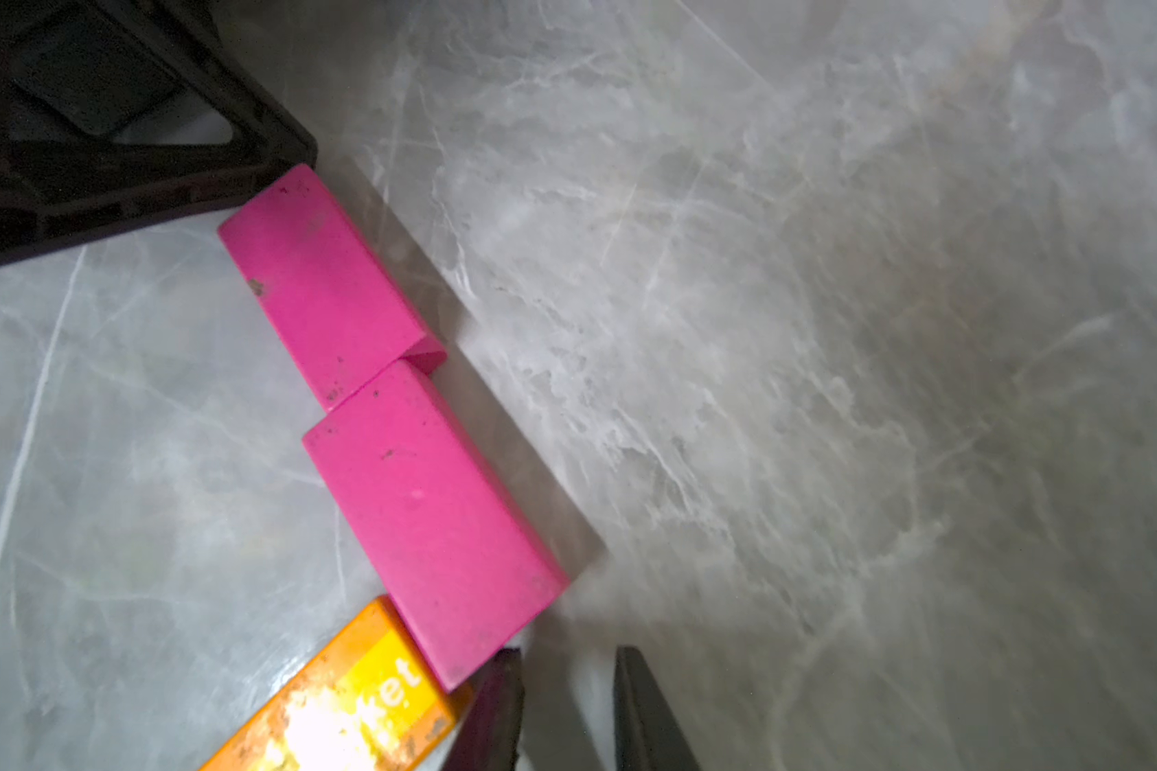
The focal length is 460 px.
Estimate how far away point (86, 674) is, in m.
0.110
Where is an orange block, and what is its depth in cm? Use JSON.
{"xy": [362, 713], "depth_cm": 8.9}
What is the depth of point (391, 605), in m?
0.096
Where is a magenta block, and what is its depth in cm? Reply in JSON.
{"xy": [348, 324], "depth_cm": 10.8}
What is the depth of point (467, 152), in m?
0.134
